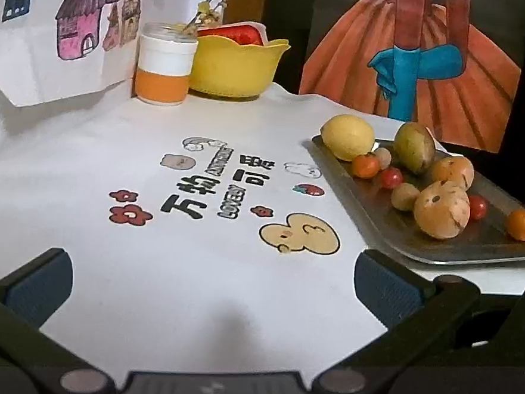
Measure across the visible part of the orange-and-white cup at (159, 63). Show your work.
Actual span ~ 7.7 cm
Opposite edges: (137, 60), (191, 69)
Span in pixels = sqrt((191 - 137)**2 + (69 - 60)**2) = 55 px
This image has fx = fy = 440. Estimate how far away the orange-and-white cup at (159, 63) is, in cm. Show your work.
Depth = focal length * actual span / span in pixels = 440 * 7.7 / 55 = 61.6 cm
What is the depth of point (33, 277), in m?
0.106
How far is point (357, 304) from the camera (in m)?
0.244
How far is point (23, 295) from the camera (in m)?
0.101
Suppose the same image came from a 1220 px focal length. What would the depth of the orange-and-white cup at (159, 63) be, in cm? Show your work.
Depth = focal length * actual span / span in pixels = 1220 * 7.7 / 55 = 170.8 cm
